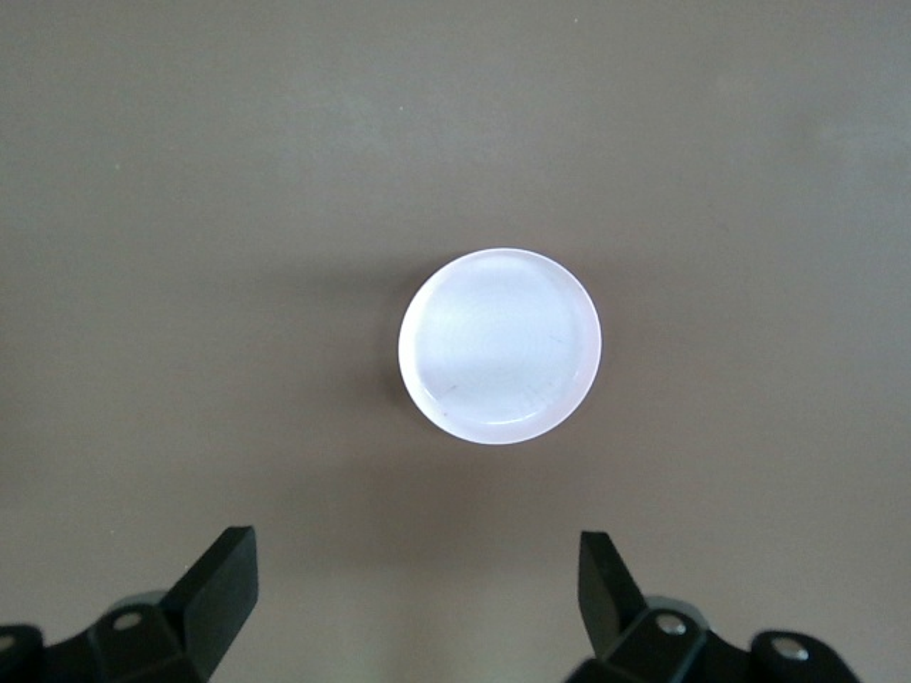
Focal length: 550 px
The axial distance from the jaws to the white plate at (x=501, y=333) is 36 centimetres.
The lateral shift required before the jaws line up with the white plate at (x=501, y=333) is 5 centimetres right.
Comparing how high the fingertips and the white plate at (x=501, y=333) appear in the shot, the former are lower.
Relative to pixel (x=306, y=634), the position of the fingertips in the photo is higher.
